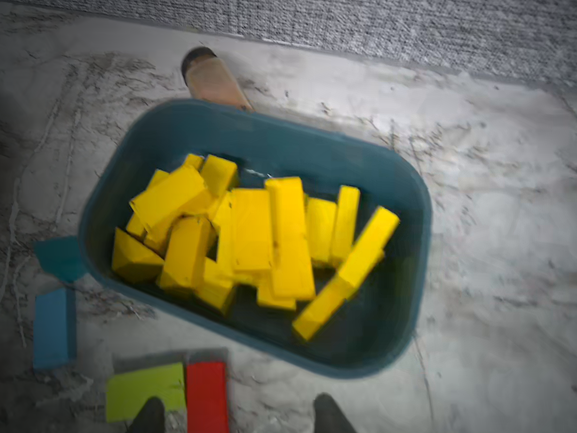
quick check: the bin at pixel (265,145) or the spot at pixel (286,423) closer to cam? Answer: The spot at pixel (286,423).
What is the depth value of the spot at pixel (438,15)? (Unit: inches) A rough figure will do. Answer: Roughly 15 in.
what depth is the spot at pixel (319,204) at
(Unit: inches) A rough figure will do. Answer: Roughly 12 in.
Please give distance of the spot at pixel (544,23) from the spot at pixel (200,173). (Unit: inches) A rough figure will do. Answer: Roughly 14 in.
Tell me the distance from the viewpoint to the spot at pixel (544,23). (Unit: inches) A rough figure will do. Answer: Roughly 14 in.
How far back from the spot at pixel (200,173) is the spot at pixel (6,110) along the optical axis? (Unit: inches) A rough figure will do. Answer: Roughly 2 in.
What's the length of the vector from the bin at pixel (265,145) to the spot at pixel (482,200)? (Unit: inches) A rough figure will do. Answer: Roughly 8 in.
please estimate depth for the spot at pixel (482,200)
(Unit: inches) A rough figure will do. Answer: Roughly 13 in.
